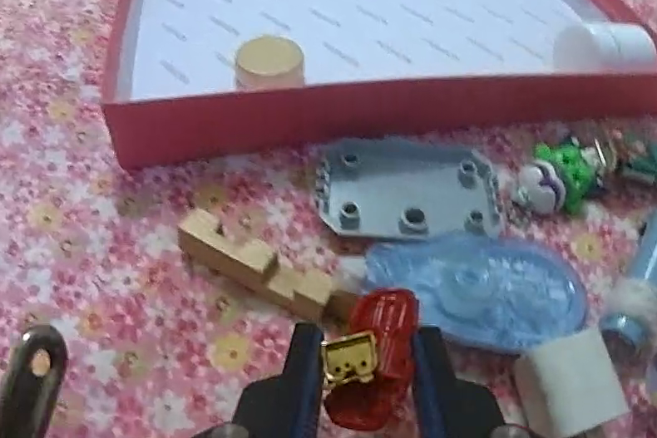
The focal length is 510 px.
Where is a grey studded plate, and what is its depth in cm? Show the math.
Pixel: (406, 195)
Opposite edges: (316, 192), (498, 185)
Span in the image = sqrt((498 - 316)**2 + (192 - 185)**2) = 182 px
Real span ~ 6.9 cm
Distance from the camera = focal length * real span / span in the image = 510 * 6.9 / 182 = 19.3 cm
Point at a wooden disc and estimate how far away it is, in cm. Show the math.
Pixel: (267, 60)
Opposite edges: (233, 64), (303, 61)
Span in the image = sqrt((303 - 233)**2 + (64 - 61)**2) = 70 px
Real span ~ 3.1 cm
Distance from the camera = focal length * real span / span in the image = 510 * 3.1 / 70 = 22.6 cm
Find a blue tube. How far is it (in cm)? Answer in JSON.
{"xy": [652, 275], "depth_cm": 15.4}
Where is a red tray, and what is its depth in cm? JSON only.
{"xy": [382, 115], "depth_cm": 19.8}
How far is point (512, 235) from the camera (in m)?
0.184
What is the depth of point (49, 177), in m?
0.180
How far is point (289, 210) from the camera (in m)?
0.181
